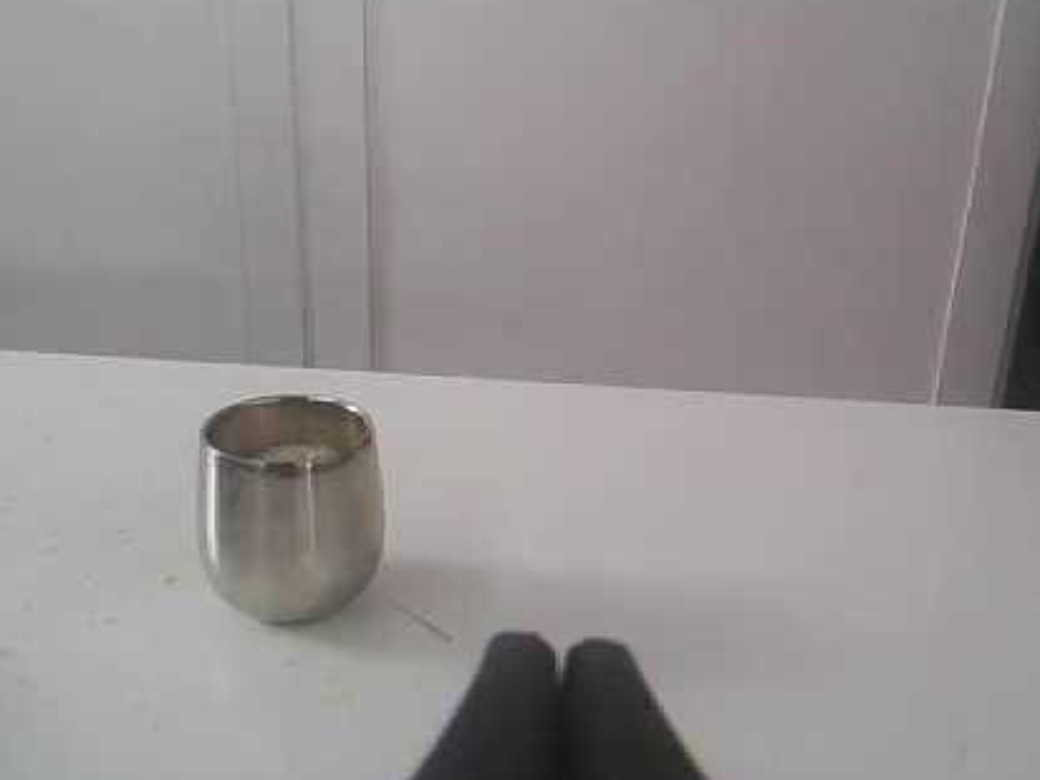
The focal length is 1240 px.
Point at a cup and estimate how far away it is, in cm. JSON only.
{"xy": [291, 503], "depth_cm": 49.3}
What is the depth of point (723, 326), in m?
1.05
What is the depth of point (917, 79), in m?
0.95
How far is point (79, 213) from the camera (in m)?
1.08
